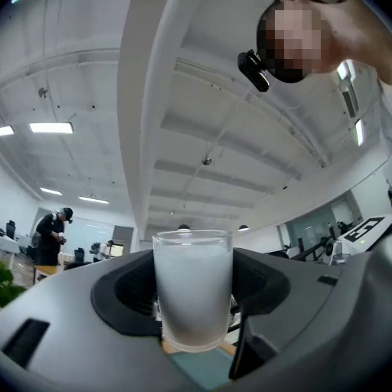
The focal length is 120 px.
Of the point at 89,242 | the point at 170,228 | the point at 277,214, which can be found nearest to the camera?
the point at 89,242

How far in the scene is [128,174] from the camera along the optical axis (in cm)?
138.6

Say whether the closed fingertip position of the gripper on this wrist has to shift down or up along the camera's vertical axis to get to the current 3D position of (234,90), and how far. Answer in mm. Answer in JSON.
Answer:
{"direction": "up", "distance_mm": 1938}

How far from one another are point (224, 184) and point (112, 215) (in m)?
5.385

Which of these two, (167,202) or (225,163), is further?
(167,202)

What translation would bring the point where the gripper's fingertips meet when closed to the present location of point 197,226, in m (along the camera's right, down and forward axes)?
(0.138, 2.141, 8.082)

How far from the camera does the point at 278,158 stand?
341.8 centimetres

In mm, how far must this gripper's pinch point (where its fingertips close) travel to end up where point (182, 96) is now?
2655

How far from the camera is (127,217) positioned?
16.955 feet

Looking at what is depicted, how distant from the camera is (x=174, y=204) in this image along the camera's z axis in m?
5.796

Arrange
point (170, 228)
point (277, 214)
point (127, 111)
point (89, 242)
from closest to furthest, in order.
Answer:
1. point (127, 111)
2. point (89, 242)
3. point (277, 214)
4. point (170, 228)

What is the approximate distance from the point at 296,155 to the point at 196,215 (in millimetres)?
5568

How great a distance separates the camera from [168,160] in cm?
344.8

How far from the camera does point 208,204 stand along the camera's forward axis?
18.697ft

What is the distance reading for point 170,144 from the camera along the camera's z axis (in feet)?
9.555

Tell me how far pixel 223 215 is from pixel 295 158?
5015mm

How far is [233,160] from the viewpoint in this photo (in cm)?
354.4

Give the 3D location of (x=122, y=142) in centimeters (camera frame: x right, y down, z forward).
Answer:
(-72.5, -52.6, 95.5)

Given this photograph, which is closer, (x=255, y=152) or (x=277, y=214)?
(x=255, y=152)

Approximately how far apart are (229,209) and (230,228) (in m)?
2.608

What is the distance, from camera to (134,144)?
100.2 cm

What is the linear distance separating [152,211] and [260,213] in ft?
20.251

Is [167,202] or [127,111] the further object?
[167,202]

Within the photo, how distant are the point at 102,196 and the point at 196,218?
17.700ft

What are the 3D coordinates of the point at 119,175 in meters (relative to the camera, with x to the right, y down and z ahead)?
(-2.838, -0.776, 3.741)

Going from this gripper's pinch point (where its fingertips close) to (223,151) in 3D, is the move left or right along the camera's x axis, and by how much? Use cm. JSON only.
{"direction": "right", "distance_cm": 82.1}

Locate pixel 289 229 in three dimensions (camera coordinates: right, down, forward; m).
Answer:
(5.557, 2.029, 5.658)
